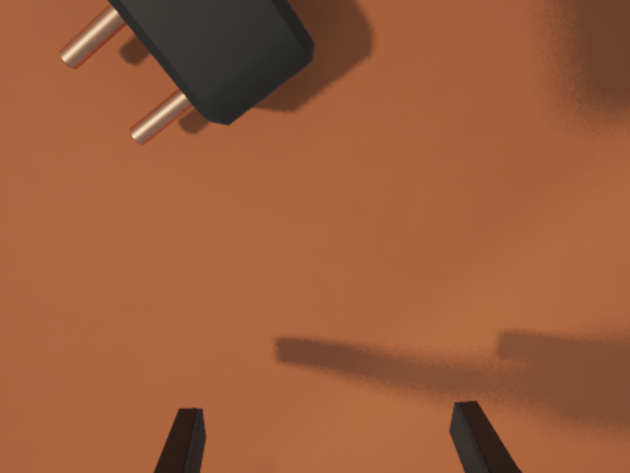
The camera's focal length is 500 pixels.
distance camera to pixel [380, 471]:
18.1 centimetres
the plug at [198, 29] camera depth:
8.8 centimetres
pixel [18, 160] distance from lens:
12.1 centimetres
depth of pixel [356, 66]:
11.7 centimetres
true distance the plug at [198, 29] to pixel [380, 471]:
16.0 centimetres
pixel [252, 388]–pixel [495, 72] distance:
11.4 centimetres
